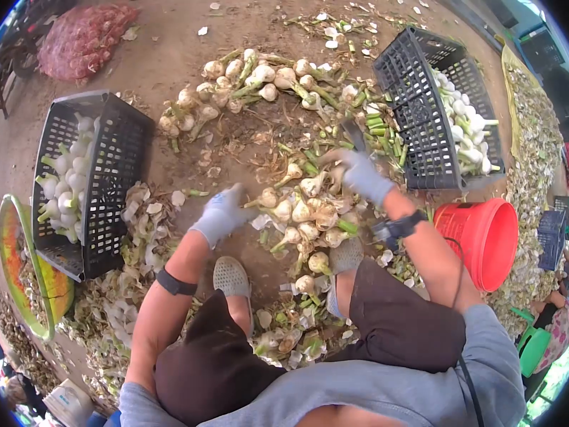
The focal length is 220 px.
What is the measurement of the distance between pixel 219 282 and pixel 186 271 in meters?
0.243

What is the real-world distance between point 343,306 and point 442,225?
1.316 feet

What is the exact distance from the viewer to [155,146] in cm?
52.9

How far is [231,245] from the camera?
57.0 cm

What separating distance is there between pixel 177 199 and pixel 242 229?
7.62 inches

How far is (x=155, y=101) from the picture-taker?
522 millimetres

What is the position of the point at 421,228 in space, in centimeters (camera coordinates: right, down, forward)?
(24.2, 2.7, 33.2)

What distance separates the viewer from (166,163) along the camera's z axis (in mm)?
543

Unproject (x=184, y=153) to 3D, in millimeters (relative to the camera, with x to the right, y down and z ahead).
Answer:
(-275, -165, 548)

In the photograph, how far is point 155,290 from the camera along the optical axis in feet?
0.914

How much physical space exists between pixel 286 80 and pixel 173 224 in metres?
0.488

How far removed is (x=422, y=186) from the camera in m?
0.534

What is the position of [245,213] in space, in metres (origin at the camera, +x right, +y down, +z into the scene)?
(-0.069, 0.000, 0.384)

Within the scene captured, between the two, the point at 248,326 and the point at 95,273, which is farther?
the point at 248,326

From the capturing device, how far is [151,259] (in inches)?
19.92

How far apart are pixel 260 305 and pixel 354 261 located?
28.8cm

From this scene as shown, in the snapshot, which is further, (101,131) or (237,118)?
(237,118)

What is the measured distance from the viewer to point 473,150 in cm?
42.9

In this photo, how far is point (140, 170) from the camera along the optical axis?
538 millimetres

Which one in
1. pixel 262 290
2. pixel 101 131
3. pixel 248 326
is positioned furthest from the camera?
pixel 262 290

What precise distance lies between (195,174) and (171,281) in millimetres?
341

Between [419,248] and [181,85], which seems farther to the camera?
[181,85]

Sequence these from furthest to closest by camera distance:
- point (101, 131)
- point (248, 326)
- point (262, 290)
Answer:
point (262, 290) > point (248, 326) > point (101, 131)
